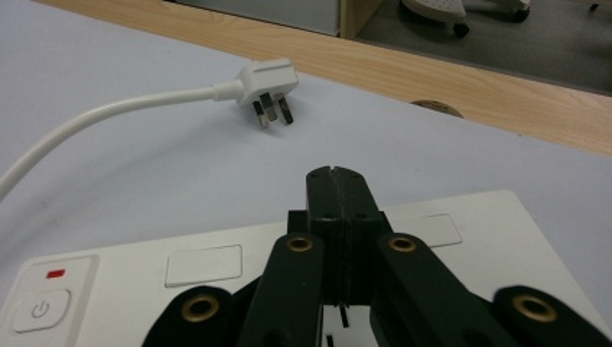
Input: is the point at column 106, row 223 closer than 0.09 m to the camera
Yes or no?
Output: No.
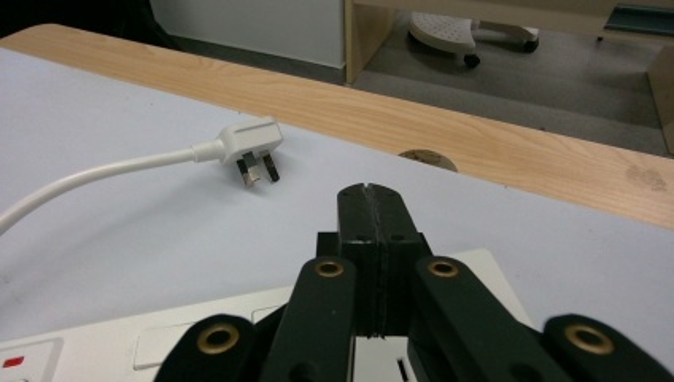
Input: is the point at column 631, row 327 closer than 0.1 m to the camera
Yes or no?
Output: No.
